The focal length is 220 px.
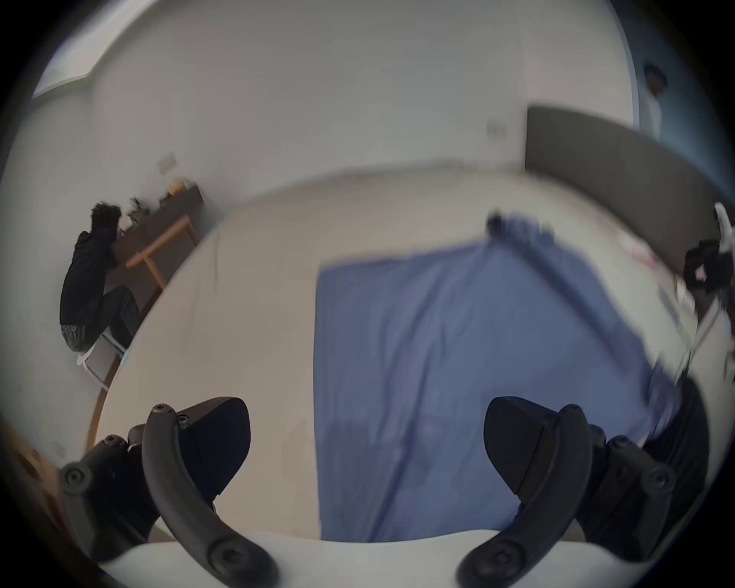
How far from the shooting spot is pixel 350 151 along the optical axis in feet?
3.578

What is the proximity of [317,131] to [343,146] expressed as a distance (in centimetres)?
18.0

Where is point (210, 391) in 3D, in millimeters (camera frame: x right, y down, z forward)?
(-273, 169, 289)

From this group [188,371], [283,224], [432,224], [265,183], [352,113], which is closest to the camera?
[188,371]

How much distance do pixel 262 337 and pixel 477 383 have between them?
36.5 cm

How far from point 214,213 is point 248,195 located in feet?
1.021

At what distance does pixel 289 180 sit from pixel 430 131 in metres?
0.904

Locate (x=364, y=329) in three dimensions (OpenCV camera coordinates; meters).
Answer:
(-0.005, 0.056, 0.356)

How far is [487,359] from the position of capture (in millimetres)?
280

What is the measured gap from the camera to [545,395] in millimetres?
219

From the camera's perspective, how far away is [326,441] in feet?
0.762

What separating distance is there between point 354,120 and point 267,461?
141.8 cm

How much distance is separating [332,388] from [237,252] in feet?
1.924

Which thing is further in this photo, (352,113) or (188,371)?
(352,113)

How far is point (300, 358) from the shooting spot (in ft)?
1.083

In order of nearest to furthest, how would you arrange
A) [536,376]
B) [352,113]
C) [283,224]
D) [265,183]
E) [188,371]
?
[536,376] < [188,371] < [283,224] < [352,113] < [265,183]

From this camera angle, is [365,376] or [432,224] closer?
[365,376]

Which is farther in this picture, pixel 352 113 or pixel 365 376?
pixel 352 113

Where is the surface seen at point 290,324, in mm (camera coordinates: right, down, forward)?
(-143, 55, 386)

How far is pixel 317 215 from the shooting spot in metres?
0.745

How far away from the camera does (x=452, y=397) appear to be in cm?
25.1

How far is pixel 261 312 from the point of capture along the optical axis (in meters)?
0.418

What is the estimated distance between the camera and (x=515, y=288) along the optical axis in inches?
14.54
